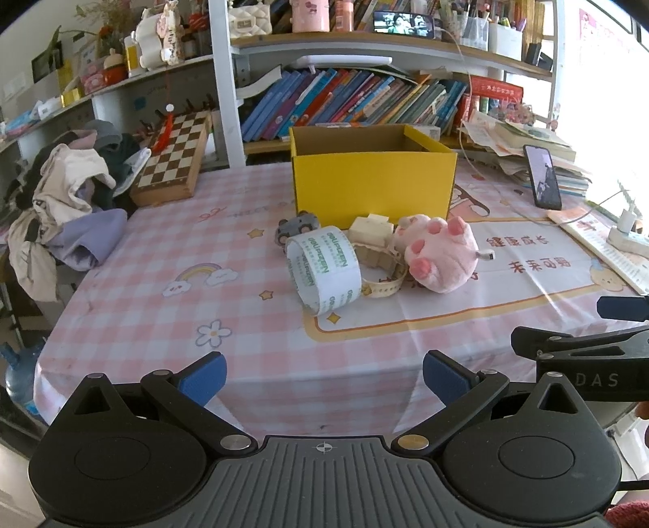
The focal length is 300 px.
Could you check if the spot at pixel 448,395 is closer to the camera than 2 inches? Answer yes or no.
No
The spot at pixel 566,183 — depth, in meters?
It's about 0.562 meters away.
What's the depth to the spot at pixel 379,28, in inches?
20.8 inches.
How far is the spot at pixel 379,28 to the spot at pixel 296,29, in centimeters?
Looks like 19.9 centimeters.
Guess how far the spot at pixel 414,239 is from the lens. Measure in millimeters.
Depth: 320 millimeters.
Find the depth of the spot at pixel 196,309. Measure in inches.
Approximately 12.7 inches.
